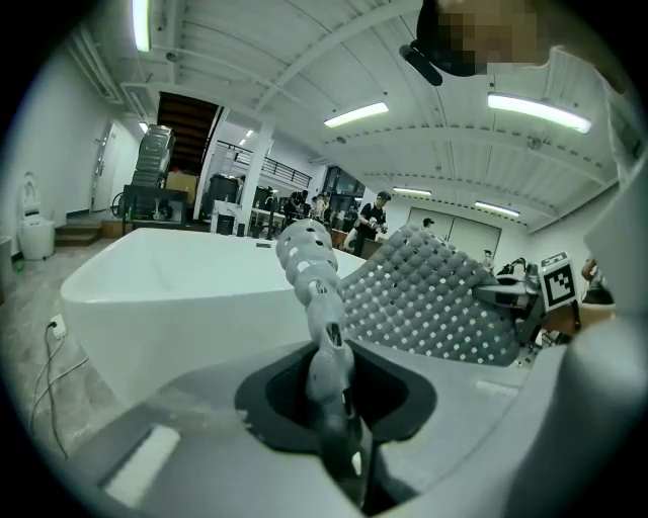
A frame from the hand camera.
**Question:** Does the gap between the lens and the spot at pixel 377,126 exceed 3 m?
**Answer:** no

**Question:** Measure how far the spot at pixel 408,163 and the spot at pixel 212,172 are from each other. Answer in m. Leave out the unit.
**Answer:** 3.79

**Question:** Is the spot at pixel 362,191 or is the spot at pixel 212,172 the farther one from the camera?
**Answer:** spot at pixel 362,191

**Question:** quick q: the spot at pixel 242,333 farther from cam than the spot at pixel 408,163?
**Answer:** no

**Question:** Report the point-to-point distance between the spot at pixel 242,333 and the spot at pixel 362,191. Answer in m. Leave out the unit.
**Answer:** 4.22

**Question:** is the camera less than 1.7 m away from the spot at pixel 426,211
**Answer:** no

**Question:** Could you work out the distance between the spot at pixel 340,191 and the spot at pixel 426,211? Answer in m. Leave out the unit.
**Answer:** 2.40

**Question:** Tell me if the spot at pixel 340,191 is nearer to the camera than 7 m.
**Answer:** yes

